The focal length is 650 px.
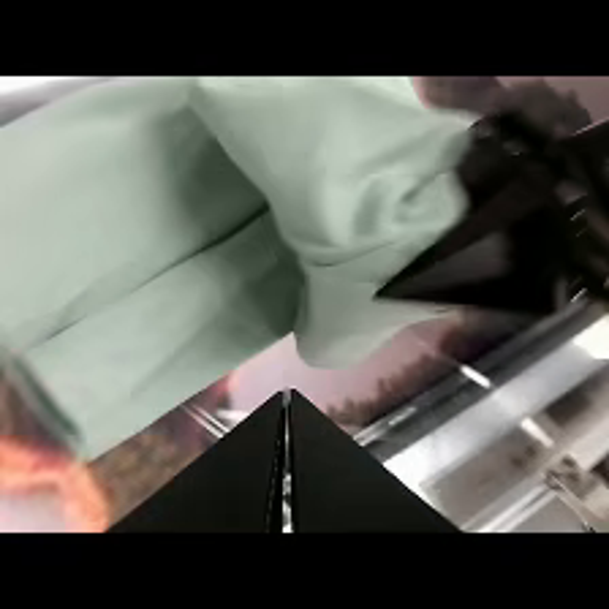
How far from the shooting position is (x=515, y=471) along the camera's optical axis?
1.975 feet

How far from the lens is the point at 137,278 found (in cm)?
40.2

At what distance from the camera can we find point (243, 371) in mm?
462

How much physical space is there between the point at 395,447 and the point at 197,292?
8.84 inches

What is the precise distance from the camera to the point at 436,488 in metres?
0.56

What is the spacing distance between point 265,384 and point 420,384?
0.481ft

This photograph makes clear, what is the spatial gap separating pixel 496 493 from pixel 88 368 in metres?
0.39

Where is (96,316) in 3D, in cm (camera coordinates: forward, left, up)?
(39.6, 11.4, -0.2)

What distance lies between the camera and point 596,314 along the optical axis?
627 millimetres

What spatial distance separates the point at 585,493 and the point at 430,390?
0.16 meters

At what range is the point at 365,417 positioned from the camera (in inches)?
20.57

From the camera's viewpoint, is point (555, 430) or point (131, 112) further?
point (555, 430)

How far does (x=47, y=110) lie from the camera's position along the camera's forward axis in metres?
0.36

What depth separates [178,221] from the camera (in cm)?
40.4

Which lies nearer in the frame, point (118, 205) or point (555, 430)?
point (118, 205)

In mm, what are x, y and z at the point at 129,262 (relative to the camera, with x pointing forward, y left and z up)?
(395, 94, 31)

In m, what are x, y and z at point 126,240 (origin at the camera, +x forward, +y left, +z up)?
(0.392, 0.094, 0.044)

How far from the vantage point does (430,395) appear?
55.5cm

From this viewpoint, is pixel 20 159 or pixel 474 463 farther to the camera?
pixel 474 463

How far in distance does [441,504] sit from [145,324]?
1.053 ft

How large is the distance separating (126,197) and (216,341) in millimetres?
107
